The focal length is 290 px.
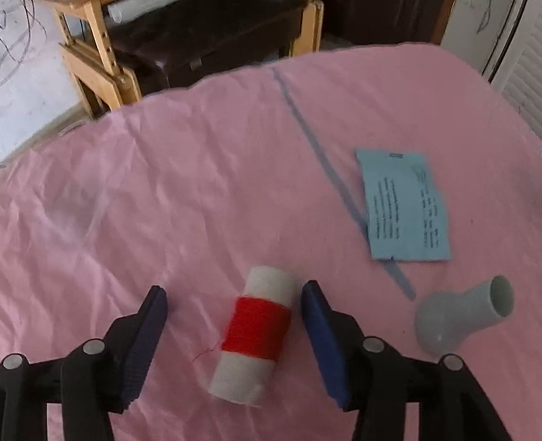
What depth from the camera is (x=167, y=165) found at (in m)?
0.147

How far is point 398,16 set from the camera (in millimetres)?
1274

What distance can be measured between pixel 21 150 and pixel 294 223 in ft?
4.875

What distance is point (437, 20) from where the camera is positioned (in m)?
1.086

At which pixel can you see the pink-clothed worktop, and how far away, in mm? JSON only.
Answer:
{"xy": [137, 190], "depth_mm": 137}

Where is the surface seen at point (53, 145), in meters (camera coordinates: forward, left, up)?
(0.142, 0.138, 0.049)

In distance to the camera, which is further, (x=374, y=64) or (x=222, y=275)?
(x=374, y=64)

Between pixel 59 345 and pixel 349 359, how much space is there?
0.116 m

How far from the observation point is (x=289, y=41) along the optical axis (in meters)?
1.171

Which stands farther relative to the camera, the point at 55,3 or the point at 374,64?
the point at 55,3

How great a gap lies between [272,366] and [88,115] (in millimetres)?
1468

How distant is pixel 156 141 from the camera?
0.502 ft

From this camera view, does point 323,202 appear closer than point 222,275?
No

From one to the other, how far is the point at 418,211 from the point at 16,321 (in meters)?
0.212

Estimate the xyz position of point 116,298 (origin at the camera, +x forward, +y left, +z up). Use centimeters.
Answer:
(11.0, 6.7, -3.5)

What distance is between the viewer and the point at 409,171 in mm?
154

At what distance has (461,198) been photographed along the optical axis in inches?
6.38

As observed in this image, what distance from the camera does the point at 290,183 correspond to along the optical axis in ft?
0.498
